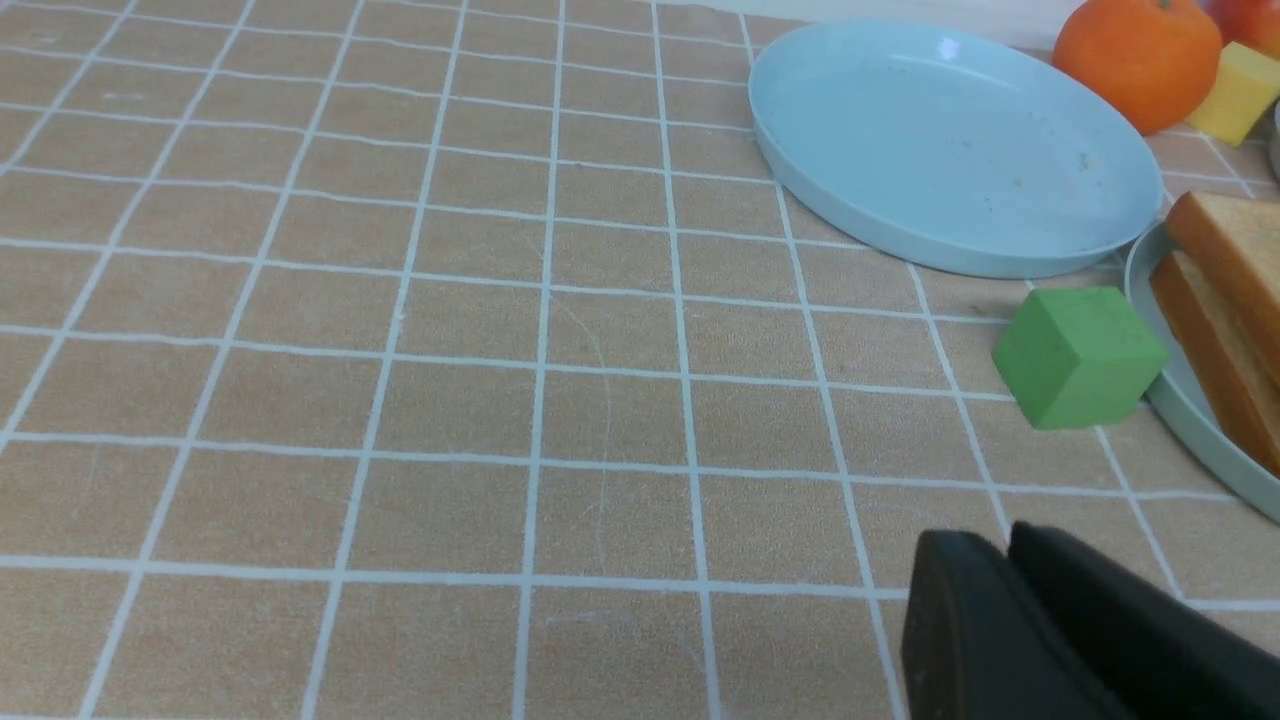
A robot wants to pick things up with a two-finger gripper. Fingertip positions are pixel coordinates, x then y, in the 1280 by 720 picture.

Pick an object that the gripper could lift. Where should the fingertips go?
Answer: [[977, 337], [1157, 410]]

